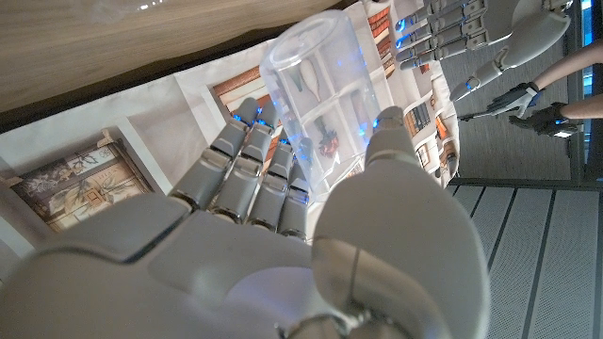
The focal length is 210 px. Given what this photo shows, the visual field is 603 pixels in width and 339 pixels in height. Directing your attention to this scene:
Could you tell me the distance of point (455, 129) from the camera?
1020 millimetres

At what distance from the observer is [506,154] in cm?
168.4

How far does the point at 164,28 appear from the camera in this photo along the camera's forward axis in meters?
0.302

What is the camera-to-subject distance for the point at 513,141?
1.607 m

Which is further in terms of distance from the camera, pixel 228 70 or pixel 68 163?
pixel 228 70

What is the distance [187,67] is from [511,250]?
6.491 feet

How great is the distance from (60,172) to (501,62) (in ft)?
2.167

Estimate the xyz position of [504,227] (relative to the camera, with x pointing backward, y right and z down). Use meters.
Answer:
(-1.510, 1.496, 0.353)

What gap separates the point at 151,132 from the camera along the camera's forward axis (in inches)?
14.80

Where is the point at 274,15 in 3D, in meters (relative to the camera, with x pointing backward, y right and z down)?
(-0.457, -0.050, -0.322)

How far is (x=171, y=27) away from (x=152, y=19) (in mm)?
41

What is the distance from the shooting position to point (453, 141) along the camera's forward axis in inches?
40.61

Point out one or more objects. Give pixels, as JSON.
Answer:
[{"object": "clear plastic measuring cup", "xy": [320, 104]}]

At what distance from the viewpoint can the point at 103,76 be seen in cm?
33.6

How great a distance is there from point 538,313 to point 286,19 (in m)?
1.704

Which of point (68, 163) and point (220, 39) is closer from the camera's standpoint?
point (68, 163)

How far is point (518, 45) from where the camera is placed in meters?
0.272
